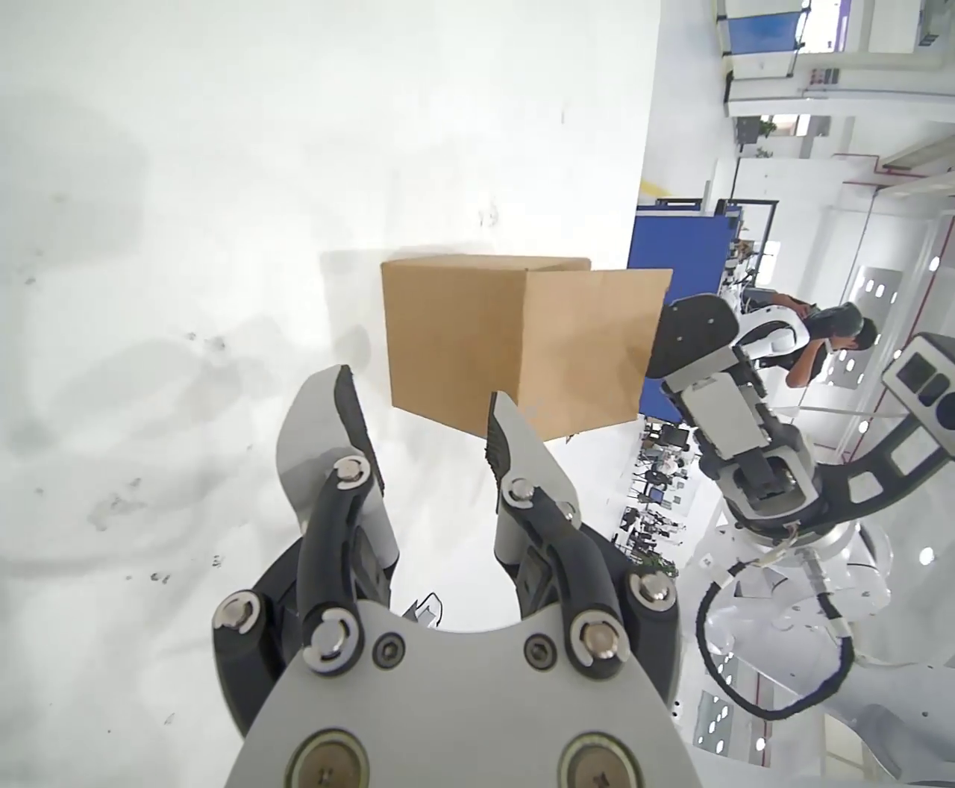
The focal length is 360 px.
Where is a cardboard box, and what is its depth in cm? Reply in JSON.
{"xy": [552, 332], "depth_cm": 14.9}
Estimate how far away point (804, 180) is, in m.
5.19
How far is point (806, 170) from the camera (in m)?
5.12
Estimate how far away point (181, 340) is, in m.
0.11
